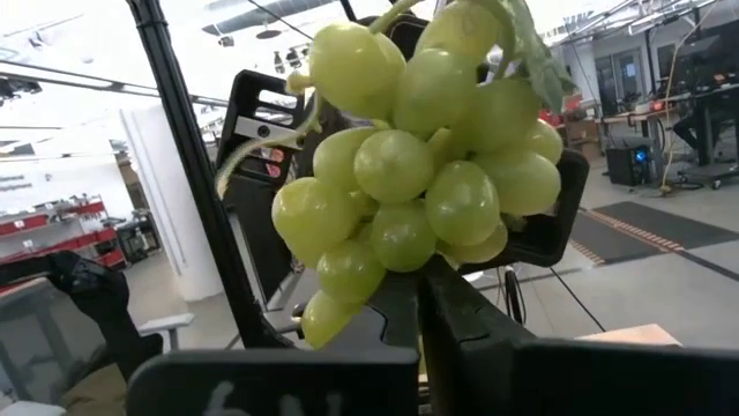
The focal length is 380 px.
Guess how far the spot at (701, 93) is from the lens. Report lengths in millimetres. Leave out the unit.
4204
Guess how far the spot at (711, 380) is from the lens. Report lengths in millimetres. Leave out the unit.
35
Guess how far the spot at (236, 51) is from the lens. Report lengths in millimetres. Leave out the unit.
4333
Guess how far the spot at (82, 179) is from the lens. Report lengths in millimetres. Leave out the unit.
4645
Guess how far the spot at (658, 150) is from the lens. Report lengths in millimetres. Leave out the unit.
4554
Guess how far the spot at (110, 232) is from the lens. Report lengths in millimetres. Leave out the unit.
4814
